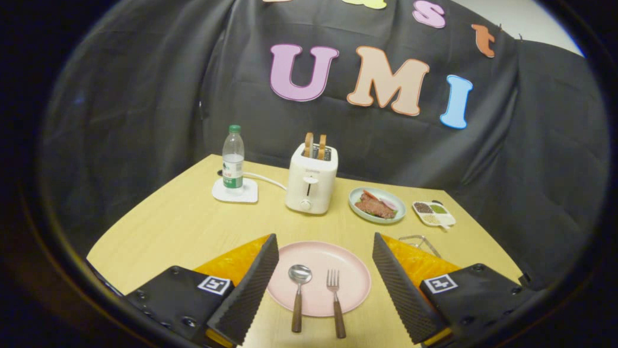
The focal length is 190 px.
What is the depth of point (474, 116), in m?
0.806
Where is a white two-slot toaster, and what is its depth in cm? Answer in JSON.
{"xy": [312, 171], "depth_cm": 46.4}
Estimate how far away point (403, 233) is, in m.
0.504
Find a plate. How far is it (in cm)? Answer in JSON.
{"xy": [394, 199], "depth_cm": 66.7}
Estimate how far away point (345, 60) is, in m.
0.747
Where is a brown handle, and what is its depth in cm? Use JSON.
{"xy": [335, 303], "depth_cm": 24.8}
